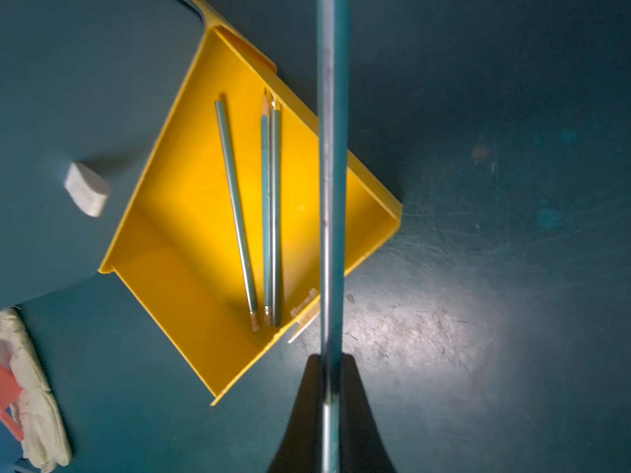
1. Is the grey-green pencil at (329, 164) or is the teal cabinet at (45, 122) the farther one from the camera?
the teal cabinet
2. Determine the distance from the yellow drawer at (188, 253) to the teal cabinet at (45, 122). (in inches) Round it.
around 6 inches
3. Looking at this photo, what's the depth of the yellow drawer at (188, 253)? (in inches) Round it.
around 10 inches
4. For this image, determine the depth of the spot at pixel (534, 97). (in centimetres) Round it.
around 15 centimetres
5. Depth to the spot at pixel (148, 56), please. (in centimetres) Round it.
around 12 centimetres
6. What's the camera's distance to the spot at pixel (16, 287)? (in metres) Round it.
around 0.15 metres
